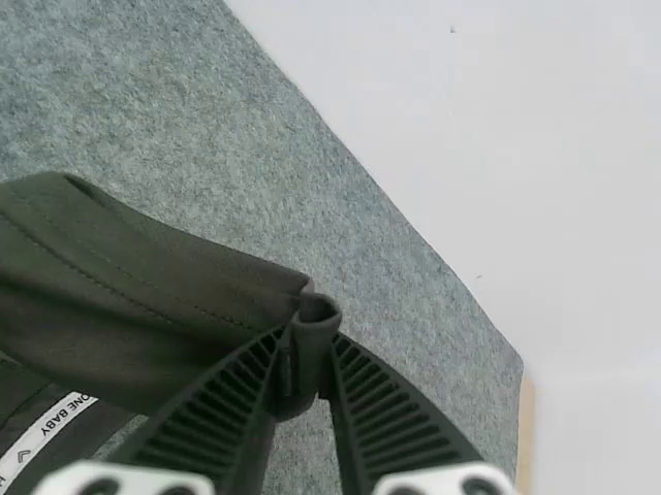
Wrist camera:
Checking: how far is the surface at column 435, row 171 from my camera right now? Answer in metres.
0.393 metres
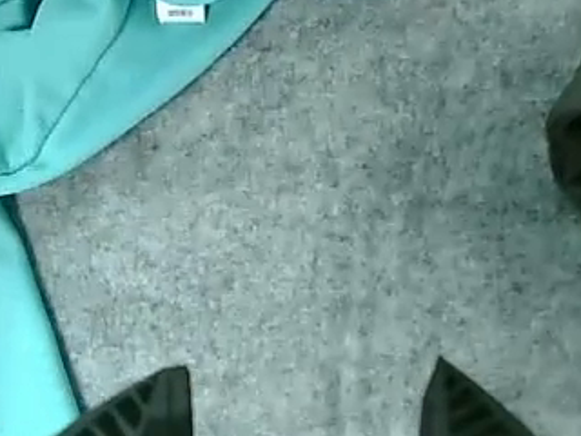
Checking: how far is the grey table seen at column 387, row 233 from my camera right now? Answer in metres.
0.207 metres
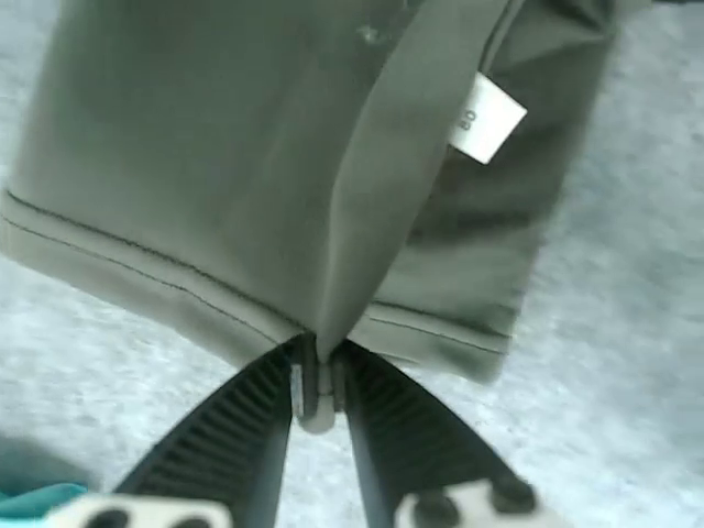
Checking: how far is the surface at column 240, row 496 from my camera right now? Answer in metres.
0.081 metres
